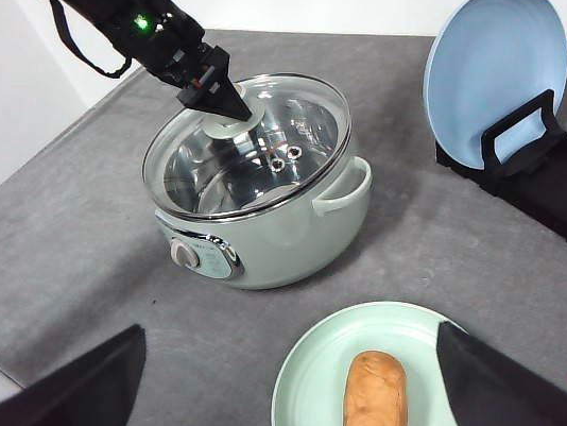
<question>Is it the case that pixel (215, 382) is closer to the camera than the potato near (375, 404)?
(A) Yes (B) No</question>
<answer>(B)</answer>
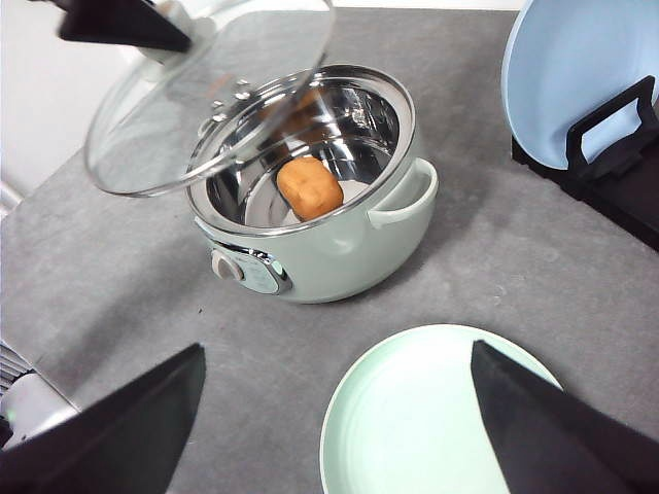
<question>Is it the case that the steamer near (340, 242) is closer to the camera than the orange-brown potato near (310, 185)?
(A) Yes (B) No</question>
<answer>(A)</answer>
